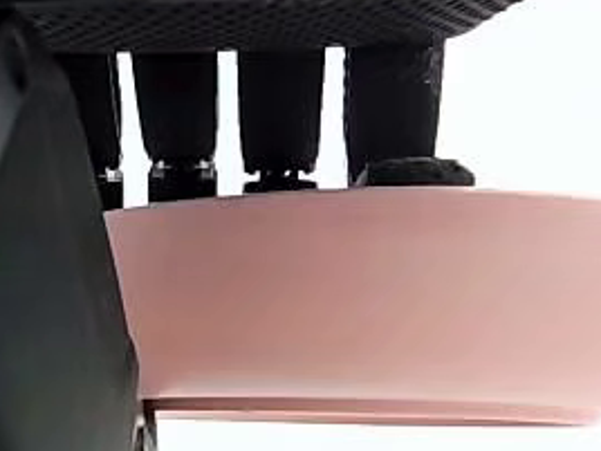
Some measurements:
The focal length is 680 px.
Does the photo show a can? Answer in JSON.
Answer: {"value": false}
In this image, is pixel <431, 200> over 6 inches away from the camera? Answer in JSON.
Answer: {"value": false}
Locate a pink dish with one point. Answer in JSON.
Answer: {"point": [483, 295]}
